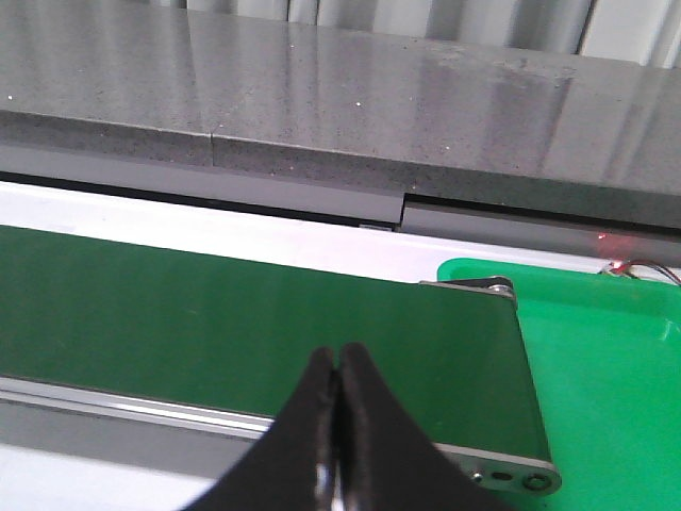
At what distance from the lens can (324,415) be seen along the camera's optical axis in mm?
83

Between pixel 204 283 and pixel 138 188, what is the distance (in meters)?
0.277

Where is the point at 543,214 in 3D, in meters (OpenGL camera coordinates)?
(0.236, 0.033, -0.602)

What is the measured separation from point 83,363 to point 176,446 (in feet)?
0.256

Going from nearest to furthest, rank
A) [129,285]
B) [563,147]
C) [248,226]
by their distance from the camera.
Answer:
[129,285], [248,226], [563,147]

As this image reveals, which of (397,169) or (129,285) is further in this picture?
(397,169)

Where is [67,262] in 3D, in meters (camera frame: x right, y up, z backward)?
(-0.210, -0.015, -0.412)

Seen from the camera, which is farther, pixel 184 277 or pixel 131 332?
pixel 184 277

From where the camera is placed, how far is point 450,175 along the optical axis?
571 mm

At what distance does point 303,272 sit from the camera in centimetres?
43.0

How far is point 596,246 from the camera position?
0.606m

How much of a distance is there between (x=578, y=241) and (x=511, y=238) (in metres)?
0.074

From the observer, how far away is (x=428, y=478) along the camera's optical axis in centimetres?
6.6

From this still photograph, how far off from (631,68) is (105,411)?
42.40 inches

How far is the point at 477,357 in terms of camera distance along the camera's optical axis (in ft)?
1.201

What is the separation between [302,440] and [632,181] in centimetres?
60.3

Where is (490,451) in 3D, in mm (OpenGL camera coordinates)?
(88, -120, -303)

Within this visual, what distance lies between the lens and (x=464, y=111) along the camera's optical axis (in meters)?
0.722

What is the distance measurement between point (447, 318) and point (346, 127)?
0.317m

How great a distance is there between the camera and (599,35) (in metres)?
1.037

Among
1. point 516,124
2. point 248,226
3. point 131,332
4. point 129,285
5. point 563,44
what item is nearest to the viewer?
point 131,332

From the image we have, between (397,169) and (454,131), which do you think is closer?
(397,169)

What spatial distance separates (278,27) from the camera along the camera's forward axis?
40.37 inches
